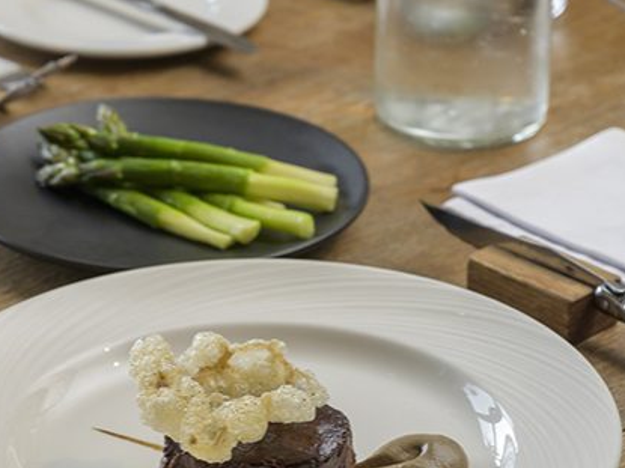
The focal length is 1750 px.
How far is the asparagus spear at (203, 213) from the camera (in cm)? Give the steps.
Edge pixels: (157, 194), (259, 234)
Real size ≈ 7.8 cm
Size in pixels = √((259 - 157)² + (234 - 194)²) = 110 px
Distance = focal length · real size / size in pixels = 1750 · 7.8 / 110 = 124.1 cm
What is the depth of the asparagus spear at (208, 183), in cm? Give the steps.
Edge pixels: (43, 166), (338, 195)
Real size ≈ 21.7 cm
Size in pixels = √((338 - 43)² + (195 - 166)²) = 296 px
Distance = focal length · real size / size in pixels = 1750 · 21.7 / 296 = 128.3 cm
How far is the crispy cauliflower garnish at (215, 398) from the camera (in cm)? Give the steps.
Edge pixels: (135, 398), (328, 398)
Real size ≈ 9.9 cm
Size in pixels = 328 - 135 = 193 px
Distance = focal length · real size / size in pixels = 1750 · 9.9 / 193 = 89.8 cm
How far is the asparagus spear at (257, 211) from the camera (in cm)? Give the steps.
Edge pixels: (203, 196), (315, 231)
Real size ≈ 8.4 cm
Size in pixels = √((315 - 203)² + (231 - 196)²) = 117 px
Distance = focal length · real size / size in pixels = 1750 · 8.4 / 117 = 125.6 cm
